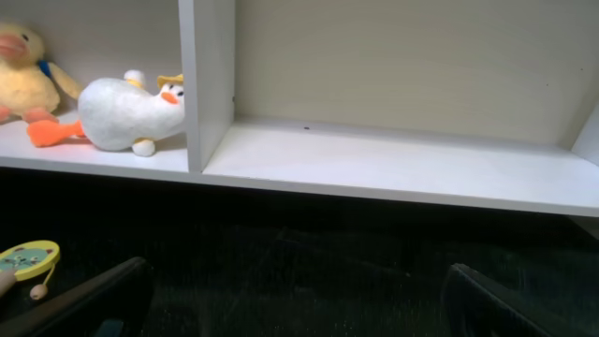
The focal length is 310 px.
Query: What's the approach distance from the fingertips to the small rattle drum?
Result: 13.2cm.
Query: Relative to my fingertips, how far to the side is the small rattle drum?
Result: 25.4cm left.
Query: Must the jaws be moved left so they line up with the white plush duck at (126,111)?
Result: Yep.
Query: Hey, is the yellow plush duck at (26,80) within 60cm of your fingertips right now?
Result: Yep.
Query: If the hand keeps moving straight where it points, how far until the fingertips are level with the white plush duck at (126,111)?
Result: 21.6cm.
